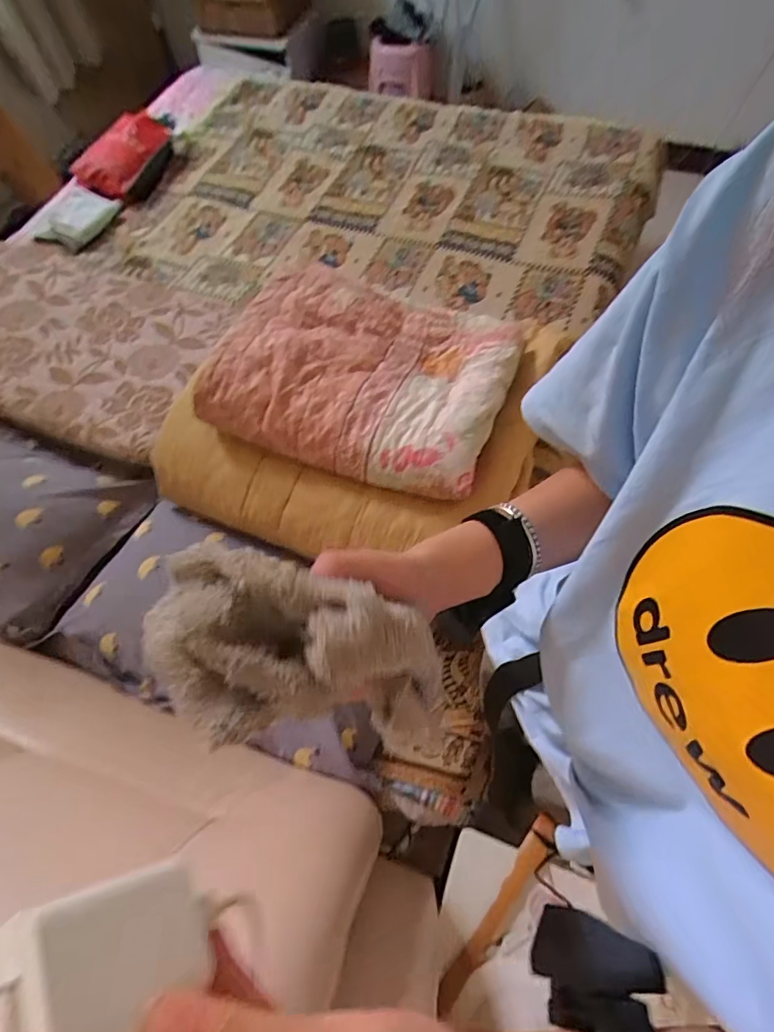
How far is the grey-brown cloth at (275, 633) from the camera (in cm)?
24.9
